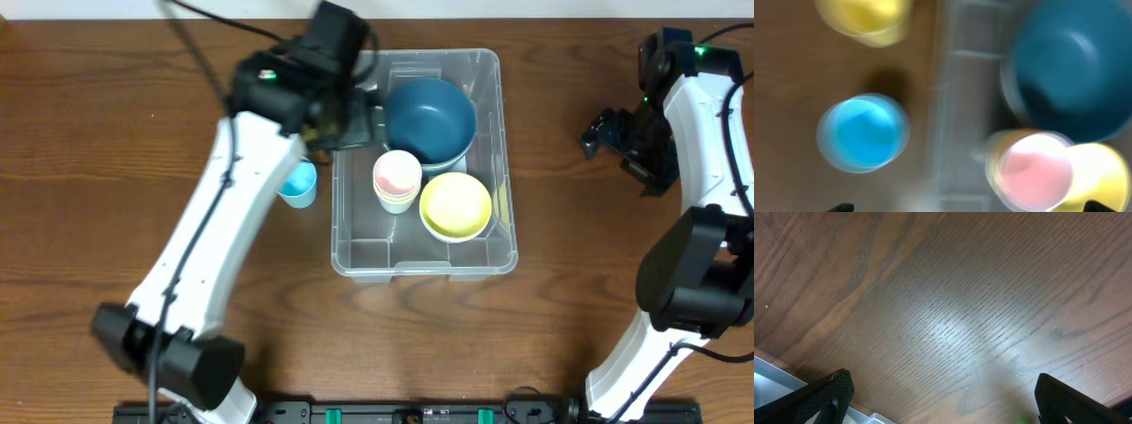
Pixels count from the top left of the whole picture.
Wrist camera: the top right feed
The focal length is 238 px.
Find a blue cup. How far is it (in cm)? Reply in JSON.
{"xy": [863, 132], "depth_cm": 31.6}
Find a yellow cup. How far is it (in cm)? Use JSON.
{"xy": [863, 14], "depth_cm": 26.1}
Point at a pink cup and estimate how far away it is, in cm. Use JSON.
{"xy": [1034, 171], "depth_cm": 22.5}
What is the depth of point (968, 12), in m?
0.33
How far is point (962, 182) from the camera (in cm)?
35.0
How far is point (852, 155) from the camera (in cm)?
25.5
